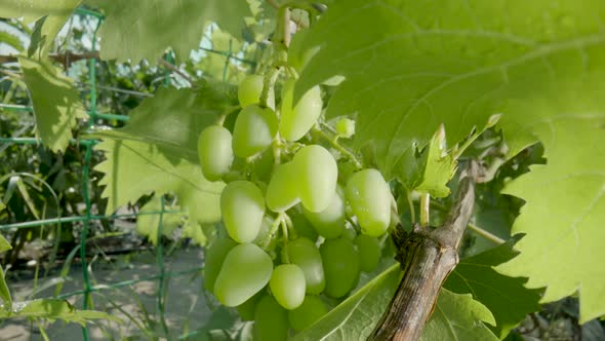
**For the grape leaf at x=163, y=152 and the green grape at x=369, y=201, how much farther from the camera is the first? A rough figure will do.**
11 cm

**Judging by depth only, is the surface at x=268, y=117 nearer to the viewer than the surface at x=483, y=111? (Y/N)**
N

**what depth is the surface at x=534, y=21 at
A rough figure will do.**
22 cm

